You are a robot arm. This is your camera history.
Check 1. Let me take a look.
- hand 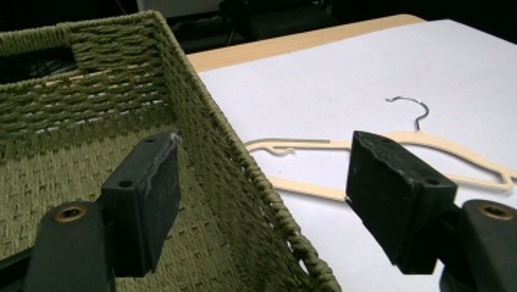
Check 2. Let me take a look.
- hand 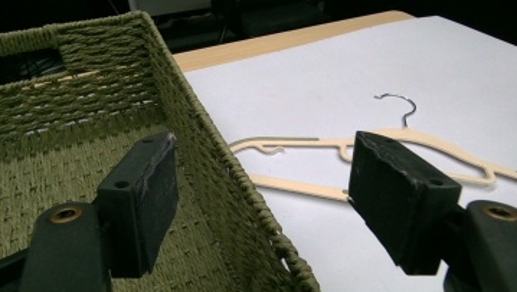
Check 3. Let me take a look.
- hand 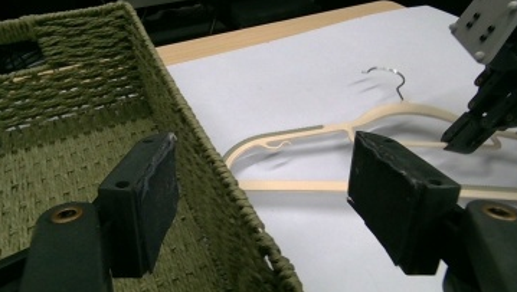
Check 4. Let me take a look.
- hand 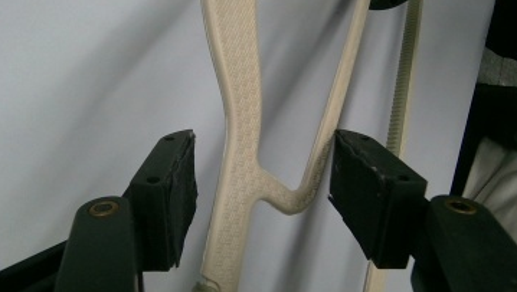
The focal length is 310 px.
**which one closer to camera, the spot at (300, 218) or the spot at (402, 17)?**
spot at (300, 218)

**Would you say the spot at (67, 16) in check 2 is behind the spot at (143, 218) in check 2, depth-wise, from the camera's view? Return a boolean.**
true

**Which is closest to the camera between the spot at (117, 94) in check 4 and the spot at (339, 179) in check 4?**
spot at (339, 179) in check 4

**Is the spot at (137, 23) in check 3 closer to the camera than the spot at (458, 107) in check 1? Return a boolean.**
true

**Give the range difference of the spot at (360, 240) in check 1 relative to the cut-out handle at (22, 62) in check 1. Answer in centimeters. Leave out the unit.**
-122.6

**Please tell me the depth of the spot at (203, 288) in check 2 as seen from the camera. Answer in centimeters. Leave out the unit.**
22.9

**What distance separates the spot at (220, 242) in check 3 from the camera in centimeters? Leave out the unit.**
20.2

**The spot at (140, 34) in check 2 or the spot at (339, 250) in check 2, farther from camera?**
spot at (140, 34) in check 2

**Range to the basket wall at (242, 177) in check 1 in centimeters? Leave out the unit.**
17.9

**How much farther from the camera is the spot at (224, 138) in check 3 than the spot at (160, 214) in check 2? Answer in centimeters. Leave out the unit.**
26.0

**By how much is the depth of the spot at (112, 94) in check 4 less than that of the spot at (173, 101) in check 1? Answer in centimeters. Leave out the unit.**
19.5

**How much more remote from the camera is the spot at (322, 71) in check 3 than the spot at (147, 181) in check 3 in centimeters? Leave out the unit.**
38.7

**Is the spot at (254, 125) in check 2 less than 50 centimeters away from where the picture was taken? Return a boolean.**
true

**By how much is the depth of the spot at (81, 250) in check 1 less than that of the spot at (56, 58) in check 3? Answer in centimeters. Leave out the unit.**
25.1

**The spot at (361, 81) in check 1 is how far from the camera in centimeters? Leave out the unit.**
47.0

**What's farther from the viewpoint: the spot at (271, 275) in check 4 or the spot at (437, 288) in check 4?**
spot at (271, 275) in check 4

